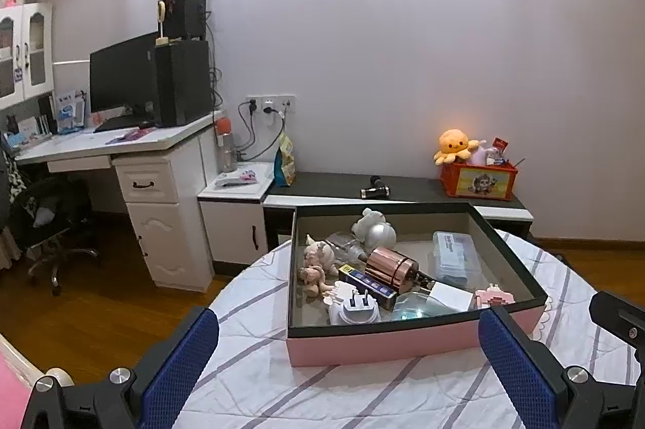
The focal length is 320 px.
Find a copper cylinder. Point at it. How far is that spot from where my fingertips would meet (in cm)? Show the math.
Where the fingertips would meet: at (346, 300), depth ~ 13.1 cm
Copper cylinder: at (391, 267), depth ~ 36.1 cm
Ahead = object depth - fingertip depth = 36.1 - 13.1 = 23.0 cm
Right of the fingertips ~ 5.3 cm
Down from the fingertips ~ 2.3 cm
Distance = sqrt(ahead**2 + right**2 + down**2) = sqrt(23.0**2 + 5.3**2 + 2.3**2) = 23.7 cm
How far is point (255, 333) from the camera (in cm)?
31.6
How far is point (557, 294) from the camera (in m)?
0.37
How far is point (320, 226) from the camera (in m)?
0.47
